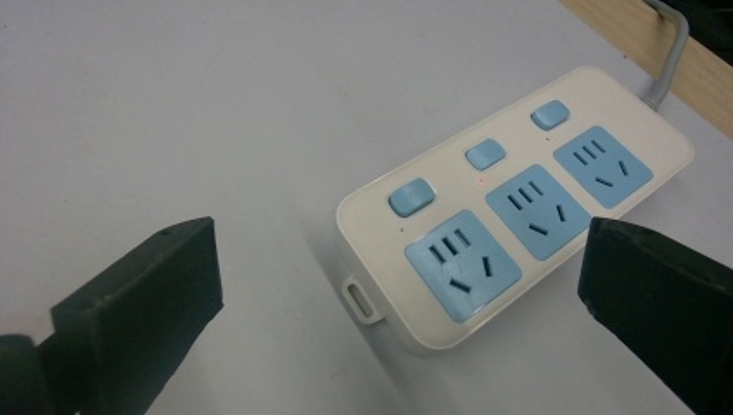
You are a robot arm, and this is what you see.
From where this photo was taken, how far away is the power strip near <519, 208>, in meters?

approximately 0.155 m

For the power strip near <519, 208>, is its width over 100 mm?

no

